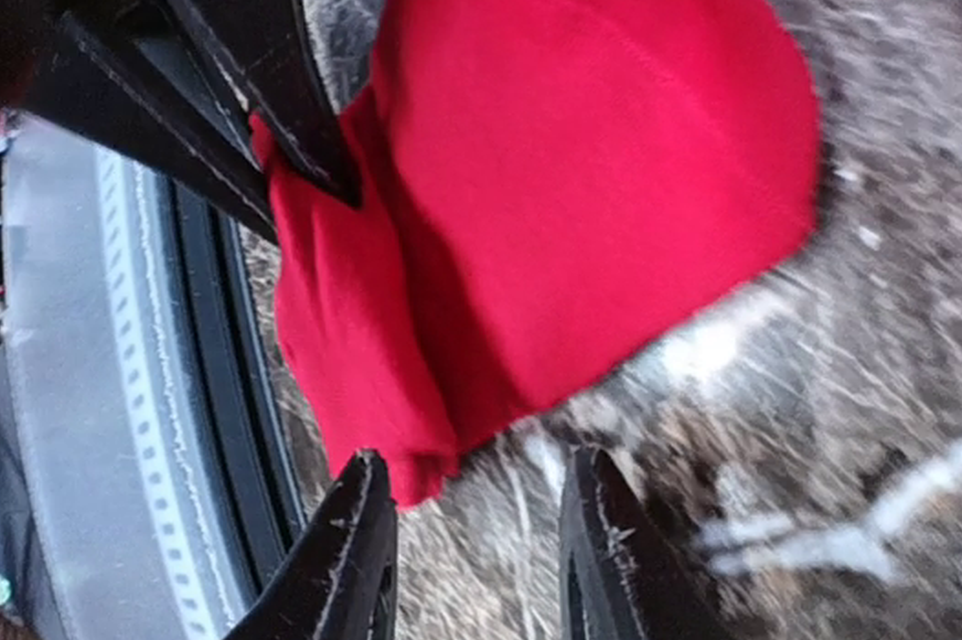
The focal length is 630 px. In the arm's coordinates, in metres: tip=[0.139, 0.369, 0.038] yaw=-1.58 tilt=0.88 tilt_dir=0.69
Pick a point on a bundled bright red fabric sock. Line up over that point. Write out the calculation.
Bundled bright red fabric sock: at (580, 125)
Going straight down, the gripper lands at: (589, 442)
Offset right in the picture: about 0.003 m
Offset up in the picture: about 0.052 m
Picture right, in the arm's axes = (cos(yaw), sin(yaw)) = (cos(-1.58), sin(-1.58)) = (-0.009, -1.000)
Picture up, in the arm's axes = (-sin(yaw), cos(yaw)) = (1.000, -0.009)
Move = offset right * picture right + offset up * picture up = 0.003 * (-0.009, -1.000) + 0.052 * (1.000, -0.009) = (0.052, -0.003) m
Goal = tip + move = (0.139, 0.369) + (0.052, -0.003) = (0.191, 0.366) m
Length of the move = sqrt(0.052^2 + (-0.003)^2) = 0.052 m
Lined up already (within 0.02 m)? 0.052 >= 0.02, so no
